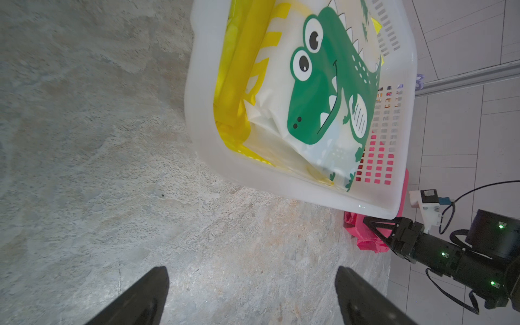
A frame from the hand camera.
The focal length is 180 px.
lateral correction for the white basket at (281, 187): right: 1.7 cm
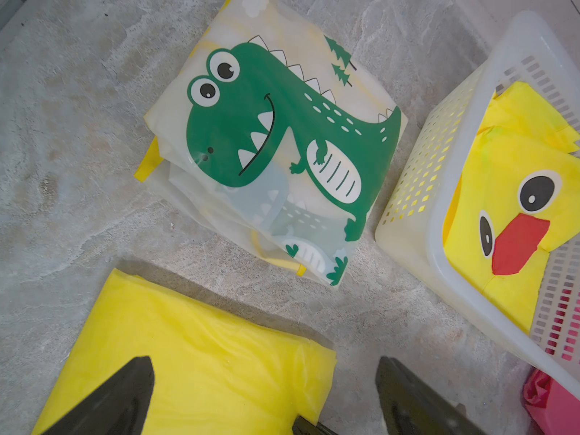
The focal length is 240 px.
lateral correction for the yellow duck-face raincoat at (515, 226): right: 32.1 cm
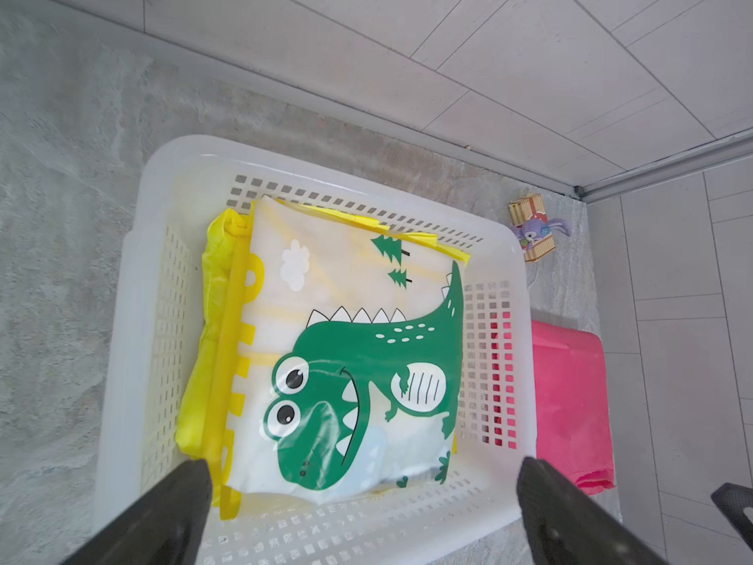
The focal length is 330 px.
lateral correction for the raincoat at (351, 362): left: 1.4 cm
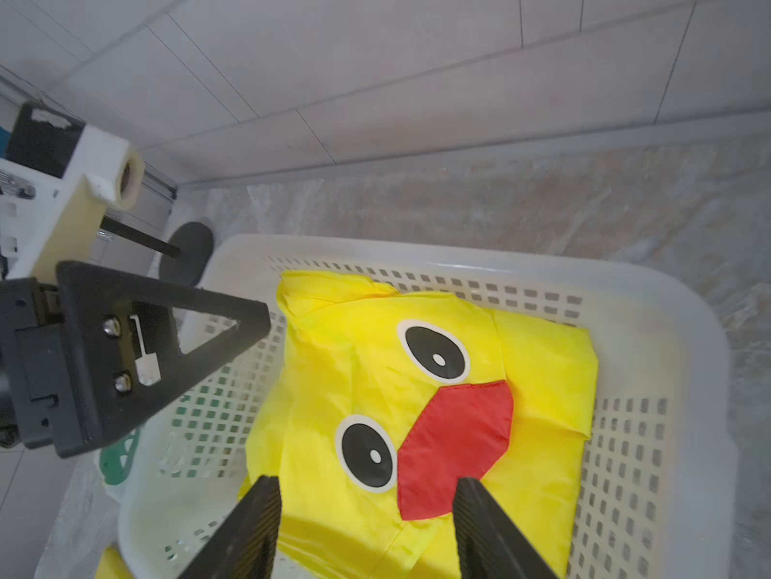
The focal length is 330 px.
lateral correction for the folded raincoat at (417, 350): right: 3.6 cm
